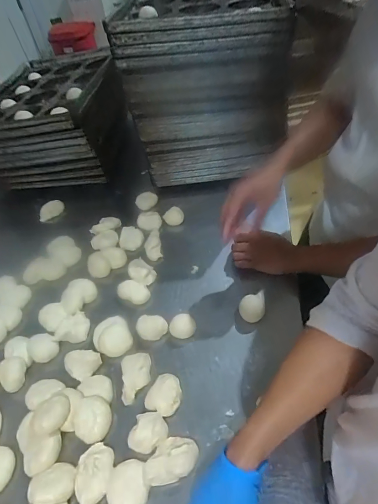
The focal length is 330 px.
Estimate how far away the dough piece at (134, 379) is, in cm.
56.6
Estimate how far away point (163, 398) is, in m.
0.529
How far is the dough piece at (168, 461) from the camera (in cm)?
47.3
